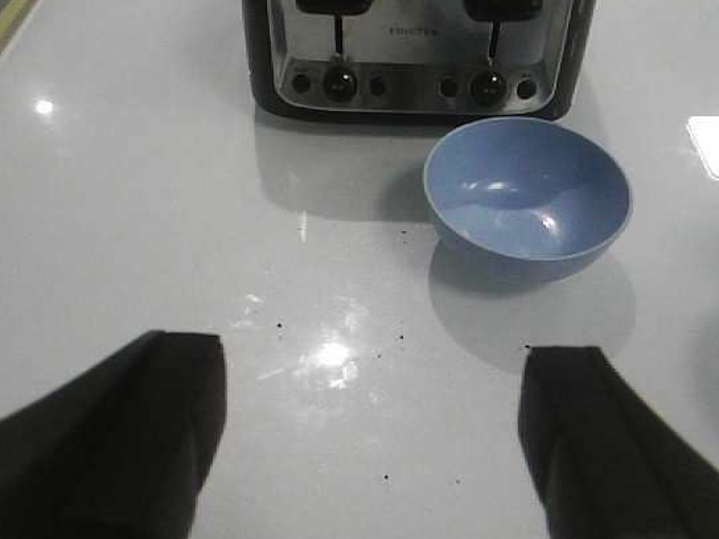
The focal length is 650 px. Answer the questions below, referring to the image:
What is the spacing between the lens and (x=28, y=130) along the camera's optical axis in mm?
545

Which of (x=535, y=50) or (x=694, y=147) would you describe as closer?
(x=535, y=50)

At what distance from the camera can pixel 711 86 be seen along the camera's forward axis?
1.877 ft

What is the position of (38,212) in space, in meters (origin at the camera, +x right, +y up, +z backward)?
(-0.234, 0.043, -0.486)

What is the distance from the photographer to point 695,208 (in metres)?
0.48

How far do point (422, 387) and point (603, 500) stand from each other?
0.32m

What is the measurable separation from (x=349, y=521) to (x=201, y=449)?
263 millimetres

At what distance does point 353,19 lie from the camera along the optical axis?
46.4 centimetres

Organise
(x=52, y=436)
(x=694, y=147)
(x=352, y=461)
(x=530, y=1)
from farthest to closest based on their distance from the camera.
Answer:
(x=694, y=147)
(x=530, y=1)
(x=352, y=461)
(x=52, y=436)

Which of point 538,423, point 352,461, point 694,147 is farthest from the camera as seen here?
point 694,147

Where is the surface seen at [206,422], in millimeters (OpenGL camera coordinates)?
(-24, -24, -104)

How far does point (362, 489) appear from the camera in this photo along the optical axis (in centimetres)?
35.3

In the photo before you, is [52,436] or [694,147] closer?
[52,436]

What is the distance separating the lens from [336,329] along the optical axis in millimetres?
416

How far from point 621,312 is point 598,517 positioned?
0.37 metres

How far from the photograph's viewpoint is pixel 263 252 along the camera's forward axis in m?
0.46

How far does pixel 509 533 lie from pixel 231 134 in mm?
368

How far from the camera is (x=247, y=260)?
0.45 m

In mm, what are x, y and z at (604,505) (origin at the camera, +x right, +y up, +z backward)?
(28, -27, -76)

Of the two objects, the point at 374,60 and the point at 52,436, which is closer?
the point at 52,436

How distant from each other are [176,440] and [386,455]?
0.952 ft

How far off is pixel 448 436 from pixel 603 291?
15.1cm

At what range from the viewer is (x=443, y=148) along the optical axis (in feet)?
1.46
